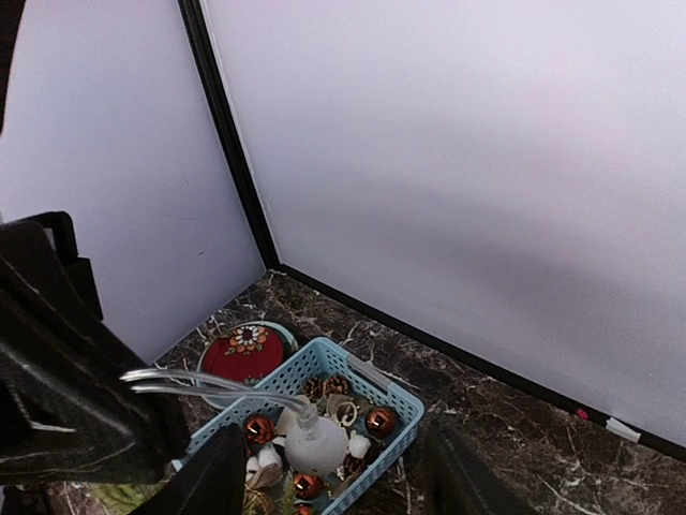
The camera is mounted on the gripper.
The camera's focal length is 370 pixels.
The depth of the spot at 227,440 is 8.7 cm.
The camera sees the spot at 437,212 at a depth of 48.4 cm.
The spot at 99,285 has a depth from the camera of 60.6 cm.
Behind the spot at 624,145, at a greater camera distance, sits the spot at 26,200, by 19.6 cm.
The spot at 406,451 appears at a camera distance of 46.5 cm.
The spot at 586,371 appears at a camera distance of 43.0 cm.
